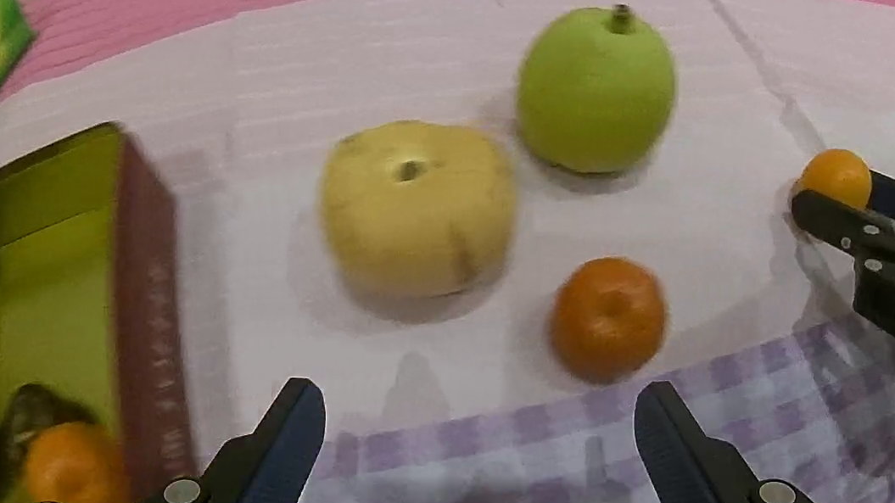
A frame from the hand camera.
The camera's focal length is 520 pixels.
### Give me the depth of the round yellow-brown fruit at (416, 200). I need it in meters.
0.152

### Give me the depth of the green pear at (595, 81). I need it in meters.
0.176

### I'm curious how wide the round yellow-brown fruit at (416, 200) is. I need it in meters.
0.061

